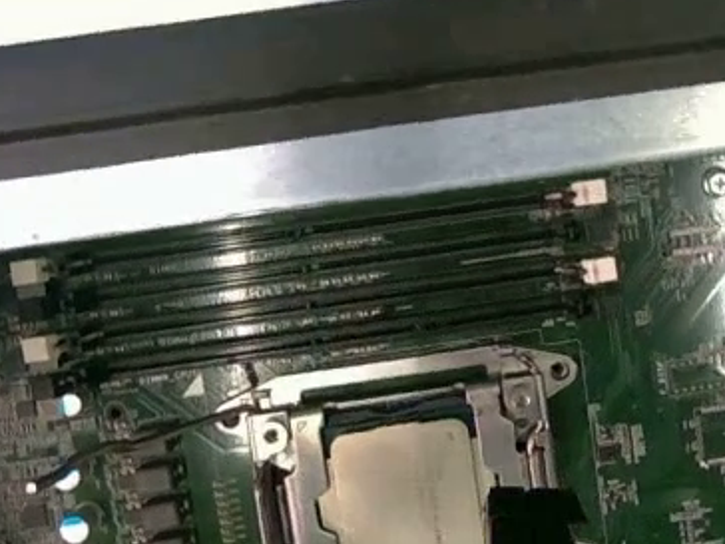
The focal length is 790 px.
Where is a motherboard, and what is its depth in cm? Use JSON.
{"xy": [120, 443], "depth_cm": 22.3}
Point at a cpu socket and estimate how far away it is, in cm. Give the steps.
Position in the image: (377, 457)
Endpoints: (257, 493), (551, 455)
Apparent span = sqrt((551 - 257)^2 + (493 - 455)^2) = 296 px
True span ≈ 8.4 cm
Depth = focal length * true span / apparent span = 790 * 8.4 / 296 = 22.4 cm
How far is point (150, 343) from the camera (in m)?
0.22
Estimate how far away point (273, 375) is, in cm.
22.6
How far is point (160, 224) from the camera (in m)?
0.07
